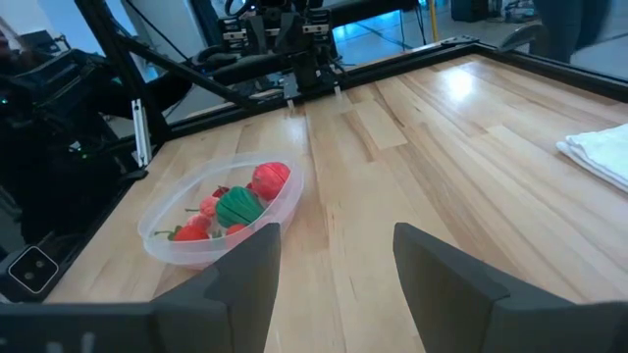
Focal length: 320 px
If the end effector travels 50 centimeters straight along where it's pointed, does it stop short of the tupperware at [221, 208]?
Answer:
No
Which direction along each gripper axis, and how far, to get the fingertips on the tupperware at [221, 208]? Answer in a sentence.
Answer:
In the end effector's own frame, reaching the tupperware at [221, 208] takes a move of 10.6 centimeters to the left, 9.0 centimeters down and 20.4 centimeters forward.
